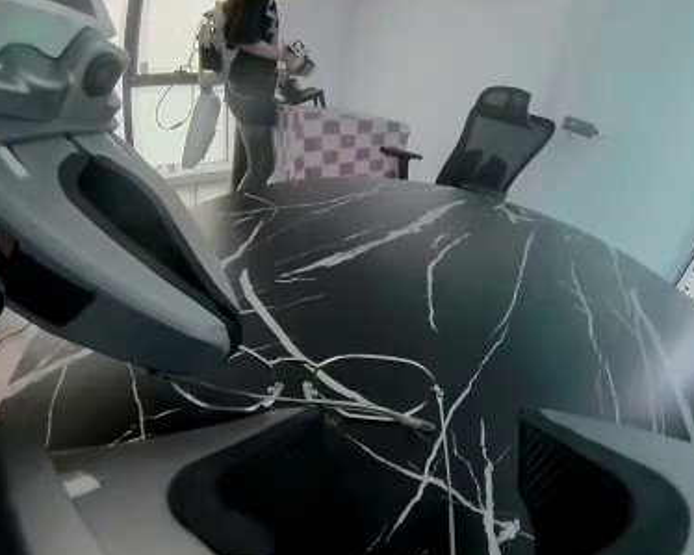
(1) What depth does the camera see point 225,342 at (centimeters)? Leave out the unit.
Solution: 10.3
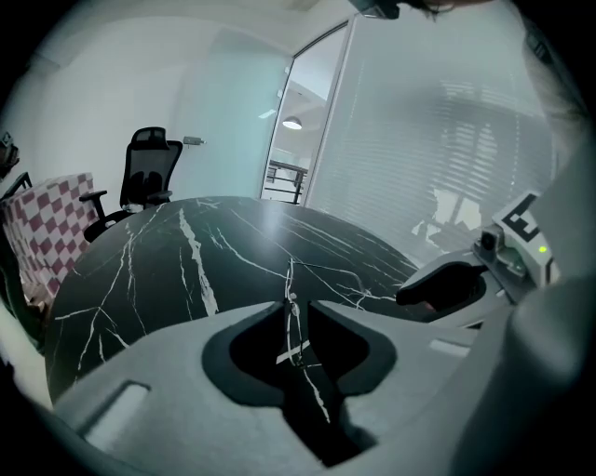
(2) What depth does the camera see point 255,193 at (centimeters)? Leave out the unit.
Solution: 162.9
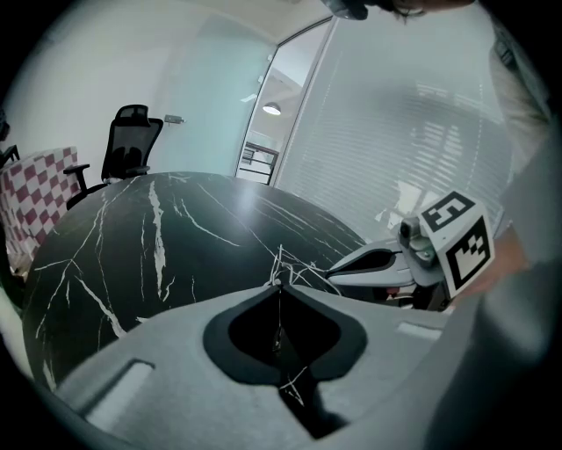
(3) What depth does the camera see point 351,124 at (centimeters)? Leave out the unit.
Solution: 49.9
